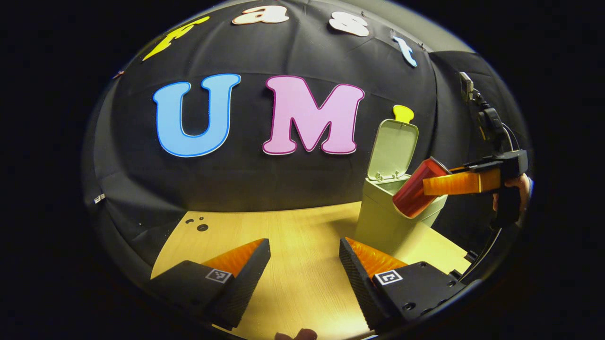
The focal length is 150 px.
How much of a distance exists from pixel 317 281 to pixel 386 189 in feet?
1.268

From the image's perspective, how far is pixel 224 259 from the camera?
0.298 ft

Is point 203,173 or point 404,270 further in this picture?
point 203,173

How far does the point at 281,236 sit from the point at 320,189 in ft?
0.889

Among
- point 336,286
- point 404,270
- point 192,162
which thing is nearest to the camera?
point 404,270

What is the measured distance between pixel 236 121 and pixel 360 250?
0.470 m

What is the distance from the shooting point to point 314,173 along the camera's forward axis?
594 mm

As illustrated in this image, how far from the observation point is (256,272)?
0.312 ft

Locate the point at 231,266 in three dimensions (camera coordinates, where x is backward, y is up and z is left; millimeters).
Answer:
(-83, -79, 54)

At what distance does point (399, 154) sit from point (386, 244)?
1.007ft

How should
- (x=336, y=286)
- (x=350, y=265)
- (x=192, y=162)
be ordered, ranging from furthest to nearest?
(x=192, y=162) → (x=336, y=286) → (x=350, y=265)

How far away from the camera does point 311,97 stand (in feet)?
1.417

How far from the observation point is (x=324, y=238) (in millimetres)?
509

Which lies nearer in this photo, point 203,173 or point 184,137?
point 184,137

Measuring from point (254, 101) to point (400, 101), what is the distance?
63.0cm

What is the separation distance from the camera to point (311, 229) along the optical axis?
0.560 metres

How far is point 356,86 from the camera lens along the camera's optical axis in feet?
1.460

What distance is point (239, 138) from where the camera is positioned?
44.3cm

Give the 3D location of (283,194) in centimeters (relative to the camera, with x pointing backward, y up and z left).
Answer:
(-61.7, -9.9, 8.5)

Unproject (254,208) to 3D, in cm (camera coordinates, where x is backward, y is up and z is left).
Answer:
(-61.9, -17.0, 21.6)

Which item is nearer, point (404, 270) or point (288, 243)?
point (404, 270)

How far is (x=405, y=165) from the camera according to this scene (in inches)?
17.13

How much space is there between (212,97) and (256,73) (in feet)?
0.500
